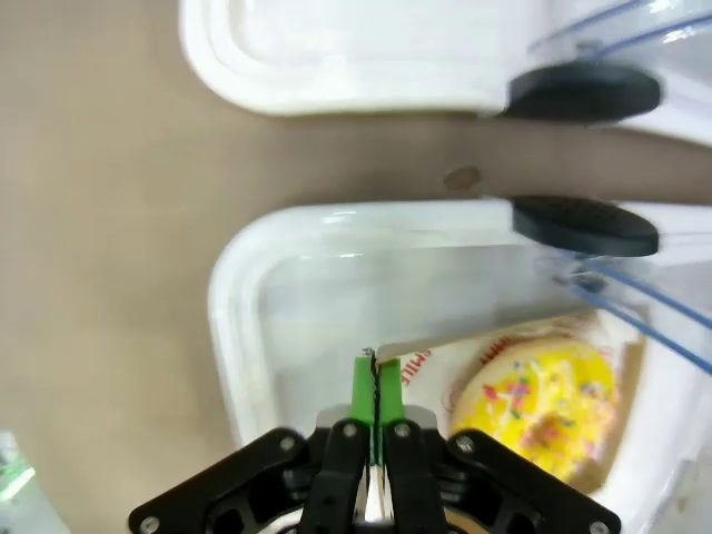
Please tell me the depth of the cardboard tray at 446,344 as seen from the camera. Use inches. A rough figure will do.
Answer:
Maybe 7 in.
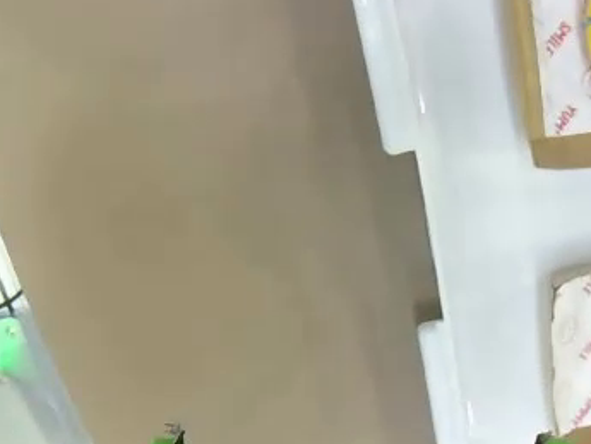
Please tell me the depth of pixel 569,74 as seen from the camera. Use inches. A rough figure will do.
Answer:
Maybe 12 in.
